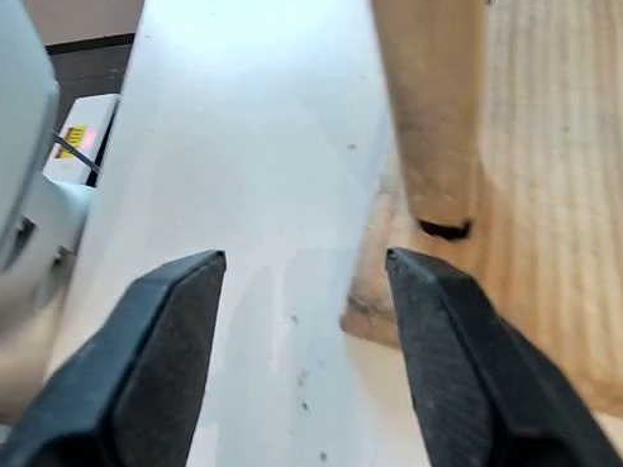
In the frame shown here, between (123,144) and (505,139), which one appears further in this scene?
(123,144)

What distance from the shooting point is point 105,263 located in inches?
6.51

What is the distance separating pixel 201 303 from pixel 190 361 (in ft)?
0.044

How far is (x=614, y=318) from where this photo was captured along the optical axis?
10.5 cm

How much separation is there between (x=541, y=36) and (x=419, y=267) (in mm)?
155

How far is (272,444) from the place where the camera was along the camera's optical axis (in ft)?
0.386

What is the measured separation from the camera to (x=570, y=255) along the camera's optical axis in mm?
116

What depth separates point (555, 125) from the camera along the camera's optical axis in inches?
5.65

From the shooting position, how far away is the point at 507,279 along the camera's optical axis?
0.384 feet

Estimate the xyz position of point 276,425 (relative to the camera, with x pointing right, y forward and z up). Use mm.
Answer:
(-11, 120, -60)

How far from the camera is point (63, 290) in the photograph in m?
0.161

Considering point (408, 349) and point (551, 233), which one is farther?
point (551, 233)

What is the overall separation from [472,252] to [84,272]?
15.4 cm

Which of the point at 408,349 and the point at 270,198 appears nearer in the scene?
the point at 408,349

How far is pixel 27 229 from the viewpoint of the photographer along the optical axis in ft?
0.478

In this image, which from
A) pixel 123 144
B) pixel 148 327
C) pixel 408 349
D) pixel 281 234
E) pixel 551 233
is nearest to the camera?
pixel 148 327

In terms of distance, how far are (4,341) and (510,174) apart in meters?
0.196

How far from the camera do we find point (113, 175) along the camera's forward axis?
19.4 centimetres

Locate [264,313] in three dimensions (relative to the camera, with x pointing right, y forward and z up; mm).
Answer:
(-17, 141, -29)

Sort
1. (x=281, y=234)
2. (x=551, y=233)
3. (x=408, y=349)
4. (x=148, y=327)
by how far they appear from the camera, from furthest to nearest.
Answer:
1. (x=281, y=234)
2. (x=551, y=233)
3. (x=408, y=349)
4. (x=148, y=327)

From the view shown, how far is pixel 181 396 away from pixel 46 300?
0.383 feet

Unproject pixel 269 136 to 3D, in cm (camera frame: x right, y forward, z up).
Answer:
(-2.1, 19.5, 4.9)

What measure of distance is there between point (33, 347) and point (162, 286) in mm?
112
